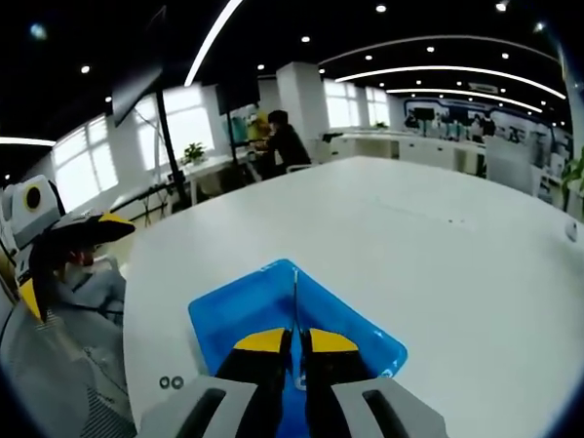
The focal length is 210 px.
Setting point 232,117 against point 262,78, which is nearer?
point 232,117

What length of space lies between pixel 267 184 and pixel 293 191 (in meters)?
0.174

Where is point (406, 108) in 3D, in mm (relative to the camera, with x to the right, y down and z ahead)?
(3637, -3618, 5209)

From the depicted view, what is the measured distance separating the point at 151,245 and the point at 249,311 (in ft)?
1.290

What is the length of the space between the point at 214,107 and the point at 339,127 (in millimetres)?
3189

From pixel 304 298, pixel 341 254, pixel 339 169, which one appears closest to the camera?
pixel 304 298

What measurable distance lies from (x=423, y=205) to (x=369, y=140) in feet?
9.929

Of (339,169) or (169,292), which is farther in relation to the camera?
(339,169)

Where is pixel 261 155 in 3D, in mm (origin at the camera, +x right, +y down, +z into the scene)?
(-337, -709, 2209)

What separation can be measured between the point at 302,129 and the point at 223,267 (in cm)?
397.1

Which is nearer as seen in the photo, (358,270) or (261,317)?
(261,317)

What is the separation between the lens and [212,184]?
2.651 metres

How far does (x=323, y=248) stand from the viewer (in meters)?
0.332

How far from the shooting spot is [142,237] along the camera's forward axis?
0.507m

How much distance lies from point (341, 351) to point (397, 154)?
4.065 metres

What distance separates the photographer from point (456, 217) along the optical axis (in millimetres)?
352

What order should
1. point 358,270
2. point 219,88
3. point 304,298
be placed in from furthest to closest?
point 219,88, point 358,270, point 304,298

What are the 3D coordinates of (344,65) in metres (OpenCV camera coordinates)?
(1.247, -3.738, 3.860)

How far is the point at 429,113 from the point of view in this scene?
3.852 metres

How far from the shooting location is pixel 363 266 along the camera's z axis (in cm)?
27.4

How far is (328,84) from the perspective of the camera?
4.562 m

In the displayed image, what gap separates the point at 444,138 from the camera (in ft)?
12.739

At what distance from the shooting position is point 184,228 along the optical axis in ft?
1.654
